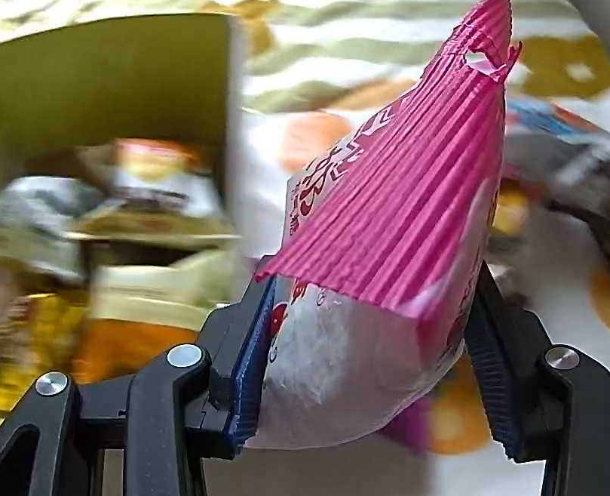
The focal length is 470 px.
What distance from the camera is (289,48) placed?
2.930 ft

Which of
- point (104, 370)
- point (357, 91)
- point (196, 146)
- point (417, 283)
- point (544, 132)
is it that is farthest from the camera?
point (357, 91)

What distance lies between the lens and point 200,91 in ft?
1.48

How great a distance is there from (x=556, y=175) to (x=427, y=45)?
64.8cm

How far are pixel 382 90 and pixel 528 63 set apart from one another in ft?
1.17

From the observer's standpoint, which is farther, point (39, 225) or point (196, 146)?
point (196, 146)

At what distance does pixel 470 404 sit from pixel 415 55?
76.5 cm

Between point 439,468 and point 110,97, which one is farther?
point 110,97

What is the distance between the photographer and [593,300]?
15.24 inches

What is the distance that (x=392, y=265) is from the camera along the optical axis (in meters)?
0.07

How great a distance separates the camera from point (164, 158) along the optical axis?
38.5 cm

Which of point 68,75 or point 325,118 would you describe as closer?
point 68,75

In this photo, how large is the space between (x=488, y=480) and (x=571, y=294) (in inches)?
7.73

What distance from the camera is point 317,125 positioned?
0.51 m

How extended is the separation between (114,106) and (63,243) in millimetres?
184

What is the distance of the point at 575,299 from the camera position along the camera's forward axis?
39.0 cm

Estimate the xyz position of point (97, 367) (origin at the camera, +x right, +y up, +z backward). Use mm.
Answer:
(-155, -94, -314)

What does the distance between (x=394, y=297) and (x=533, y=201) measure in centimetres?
37.9

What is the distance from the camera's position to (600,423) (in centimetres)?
6.1

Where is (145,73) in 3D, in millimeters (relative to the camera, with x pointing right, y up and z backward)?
(-169, 170, -435)

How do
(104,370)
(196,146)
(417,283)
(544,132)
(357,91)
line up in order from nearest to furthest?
(417,283) < (104,370) < (544,132) < (196,146) < (357,91)

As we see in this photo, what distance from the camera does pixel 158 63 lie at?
42.6 cm

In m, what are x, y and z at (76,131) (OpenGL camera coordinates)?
(-0.265, 0.118, -0.472)
